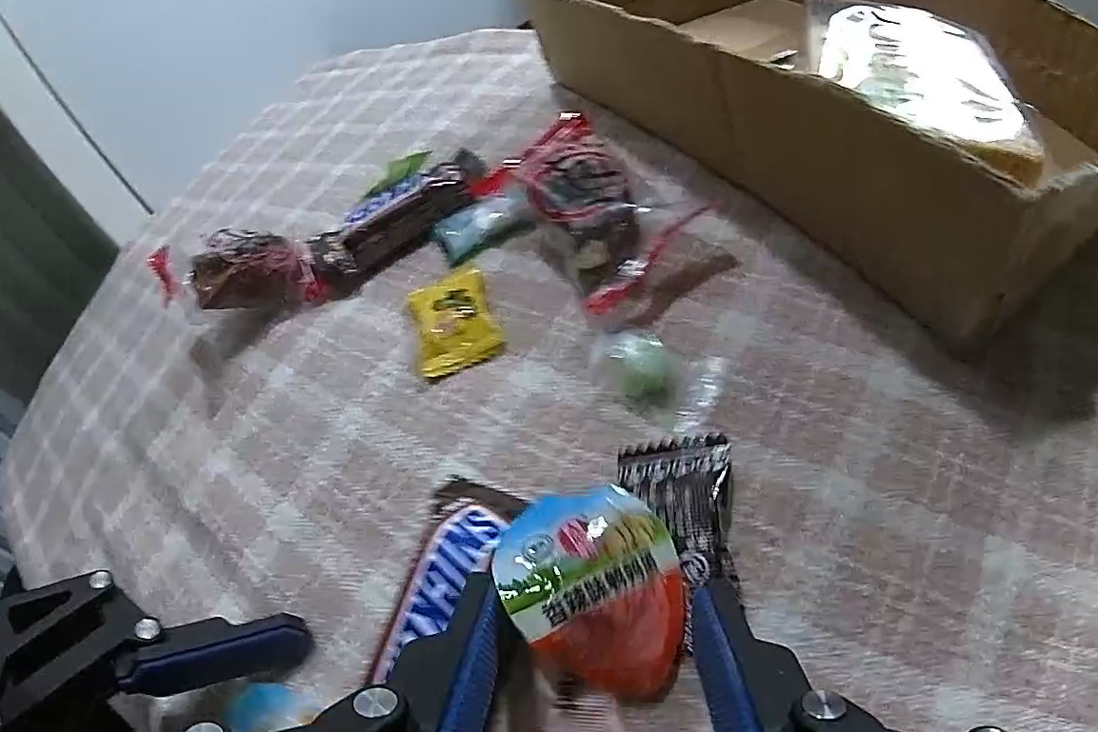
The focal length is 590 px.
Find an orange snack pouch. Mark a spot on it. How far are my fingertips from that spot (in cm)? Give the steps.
Where the fingertips would meet: pixel (595, 605), depth ≈ 12.9 cm
Orange snack pouch: pixel (593, 604), depth ≈ 11.4 cm
Ahead = object depth − fingertip depth = 11.4 − 12.9 = -1.5 cm
Right of the fingertips ≈ -0.1 cm
Down from the fingertips ≈ -0.5 cm
Straight-line distance = √(ahead² + right² + down²) = √((-1.5)² + (-0.1)² + (-0.5)²) = 1.6 cm
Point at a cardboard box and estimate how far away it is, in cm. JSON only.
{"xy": [855, 157], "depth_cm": 12.9}
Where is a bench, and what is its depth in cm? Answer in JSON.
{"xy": [1017, 604], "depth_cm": 11.1}
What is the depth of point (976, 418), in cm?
13.8
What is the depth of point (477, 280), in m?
0.202
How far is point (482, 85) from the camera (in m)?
0.288
